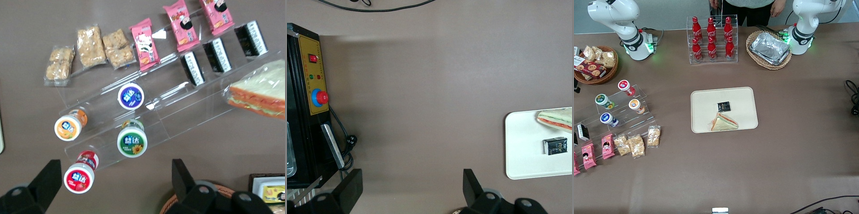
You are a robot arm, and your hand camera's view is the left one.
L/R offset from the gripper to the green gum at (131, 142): right by 0.4 inches
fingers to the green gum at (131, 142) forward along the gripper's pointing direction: 7.1 inches
